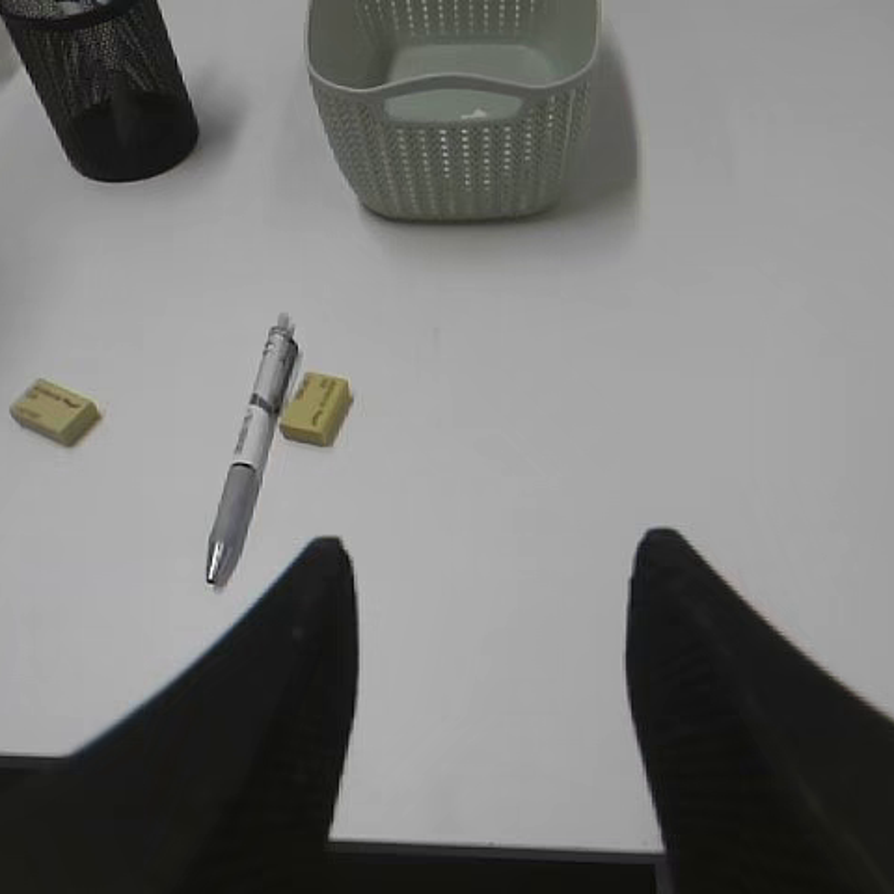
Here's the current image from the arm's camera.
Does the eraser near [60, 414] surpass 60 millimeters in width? no
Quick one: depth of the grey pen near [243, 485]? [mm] Roughly 386 millimeters.
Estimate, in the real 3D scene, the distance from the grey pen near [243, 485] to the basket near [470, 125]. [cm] Around 19.7 centimeters, point to point.
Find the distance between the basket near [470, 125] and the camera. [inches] It's about 17.1 inches away.
